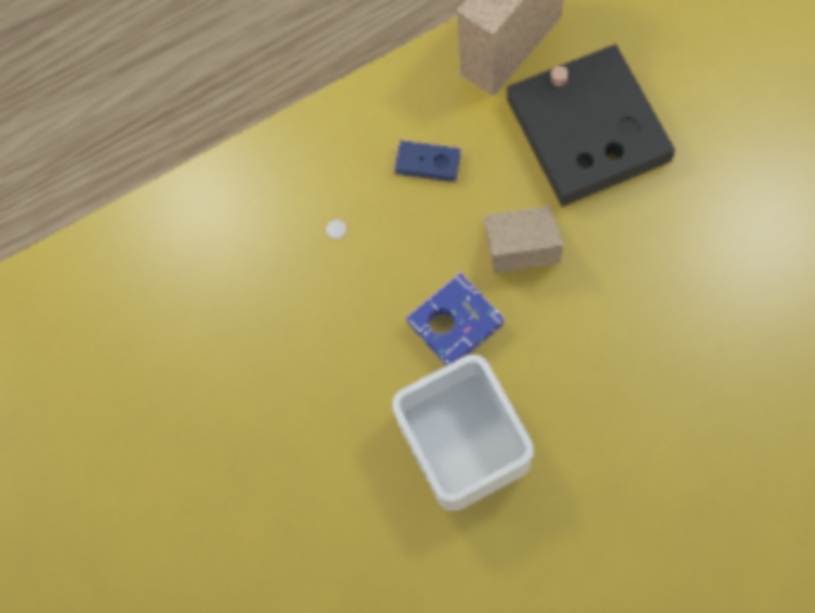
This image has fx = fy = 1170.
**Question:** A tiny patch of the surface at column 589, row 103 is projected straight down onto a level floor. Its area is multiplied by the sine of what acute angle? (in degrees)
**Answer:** 90

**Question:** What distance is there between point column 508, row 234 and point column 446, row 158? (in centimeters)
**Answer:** 10.8

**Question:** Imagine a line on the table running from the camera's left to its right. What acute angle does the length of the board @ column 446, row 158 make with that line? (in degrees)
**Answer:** 10

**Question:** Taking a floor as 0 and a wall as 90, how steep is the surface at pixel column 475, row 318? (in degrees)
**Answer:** 0

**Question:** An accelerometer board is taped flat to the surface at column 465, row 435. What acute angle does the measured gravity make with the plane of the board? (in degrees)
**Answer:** 90

